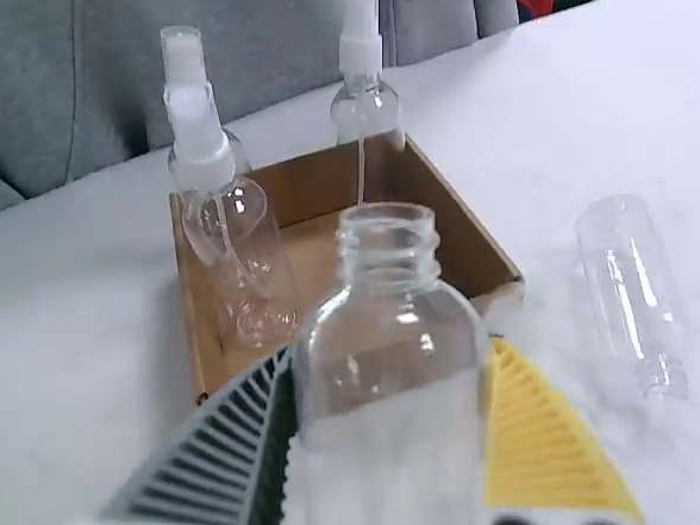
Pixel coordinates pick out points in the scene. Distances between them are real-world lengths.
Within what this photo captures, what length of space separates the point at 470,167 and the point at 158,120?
0.262 metres

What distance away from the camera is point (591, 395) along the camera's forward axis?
25.6 centimetres

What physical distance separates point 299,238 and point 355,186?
5.3cm

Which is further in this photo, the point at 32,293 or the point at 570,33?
the point at 570,33

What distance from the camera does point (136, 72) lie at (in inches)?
16.44

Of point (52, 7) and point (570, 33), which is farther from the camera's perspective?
point (570, 33)

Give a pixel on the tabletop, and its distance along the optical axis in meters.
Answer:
(76,330), 0.343 meters

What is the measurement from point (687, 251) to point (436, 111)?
0.231m

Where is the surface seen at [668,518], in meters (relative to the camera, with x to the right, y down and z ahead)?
(0.128, 0.103, 0.214)

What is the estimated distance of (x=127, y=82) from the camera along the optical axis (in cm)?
42.1

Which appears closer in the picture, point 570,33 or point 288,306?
point 288,306

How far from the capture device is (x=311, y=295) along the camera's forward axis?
0.334 m

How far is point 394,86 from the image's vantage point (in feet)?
1.646

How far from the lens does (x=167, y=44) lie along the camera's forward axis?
0.248m

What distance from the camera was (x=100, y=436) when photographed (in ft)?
0.931

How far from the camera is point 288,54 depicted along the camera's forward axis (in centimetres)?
46.5

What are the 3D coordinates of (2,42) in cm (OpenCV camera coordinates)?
(-23.1, -14.7, 36.1)

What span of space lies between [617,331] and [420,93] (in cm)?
29.0

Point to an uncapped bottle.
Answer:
(385, 366)
